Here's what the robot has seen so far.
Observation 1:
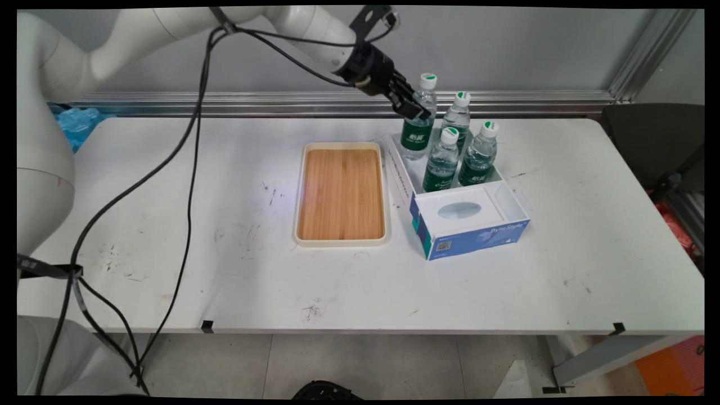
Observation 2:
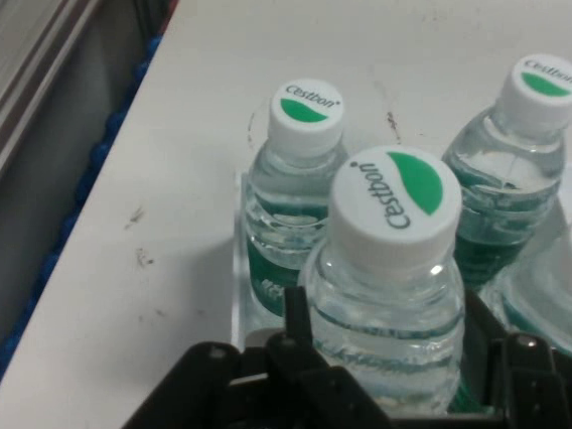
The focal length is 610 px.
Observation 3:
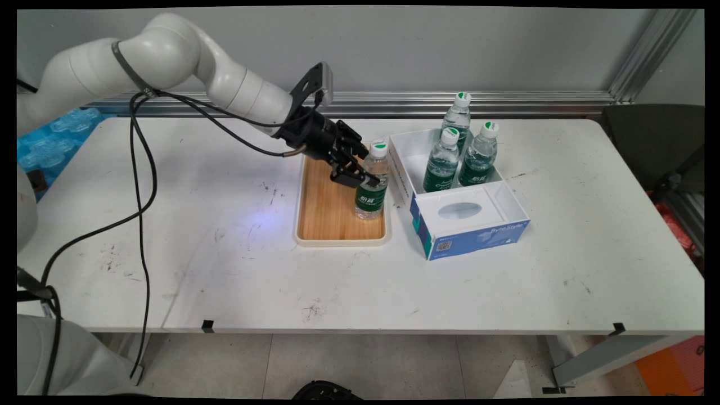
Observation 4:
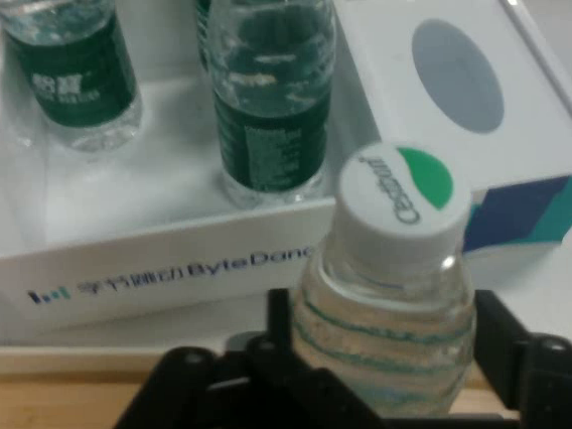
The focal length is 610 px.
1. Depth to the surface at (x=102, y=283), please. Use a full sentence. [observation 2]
The distance from the camera to the surface at (x=102, y=283) is 42.8 centimetres.
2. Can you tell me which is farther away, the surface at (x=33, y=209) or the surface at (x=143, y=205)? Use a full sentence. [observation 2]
Between the surface at (x=33, y=209) and the surface at (x=143, y=205), the greater distance from the camera belongs to the surface at (x=33, y=209).
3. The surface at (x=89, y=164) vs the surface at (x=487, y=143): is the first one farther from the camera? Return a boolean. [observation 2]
True
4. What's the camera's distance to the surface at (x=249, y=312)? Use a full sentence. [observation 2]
The camera's distance to the surface at (x=249, y=312) comes out to 40.5 centimetres.
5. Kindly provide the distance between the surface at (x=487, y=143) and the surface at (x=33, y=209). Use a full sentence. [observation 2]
The real-world distance between the surface at (x=487, y=143) and the surface at (x=33, y=209) is approximately 54.5 centimetres.
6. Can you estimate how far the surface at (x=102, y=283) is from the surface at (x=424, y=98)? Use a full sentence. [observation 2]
Taking depth into account, the surface at (x=424, y=98) and the surface at (x=102, y=283) are 30.5 centimetres apart.
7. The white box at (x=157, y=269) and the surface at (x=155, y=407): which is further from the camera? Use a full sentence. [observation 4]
When the white box at (x=157, y=269) and the surface at (x=155, y=407) are compared by camera distance, the farther is the white box at (x=157, y=269).
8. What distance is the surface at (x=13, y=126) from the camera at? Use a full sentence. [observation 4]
The z-distance from the camera to the surface at (x=13, y=126) is 33.6 centimetres.
